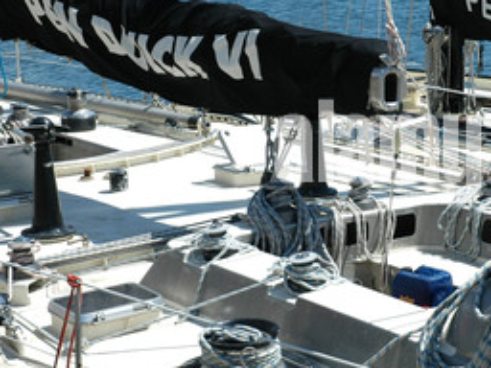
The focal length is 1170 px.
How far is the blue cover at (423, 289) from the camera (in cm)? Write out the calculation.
Opposite edges: (392, 277), (453, 291)
Actual size ≈ 37.3 cm
Apparent size = √((453 − 392)² + (291 − 277)²) = 63 px
Distance = focal length × actual size / apparent size = 1170 × 37.3 / 63 = 692.7 cm
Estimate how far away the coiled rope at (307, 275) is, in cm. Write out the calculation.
Opposite edges: (283, 285), (330, 262)
Actual size ≈ 29.5 cm
Apparent size = √((330 − 283)² + (285 − 262)²) = 52 px
Distance = focal length × actual size / apparent size = 1170 × 29.5 / 52 = 663.8 cm
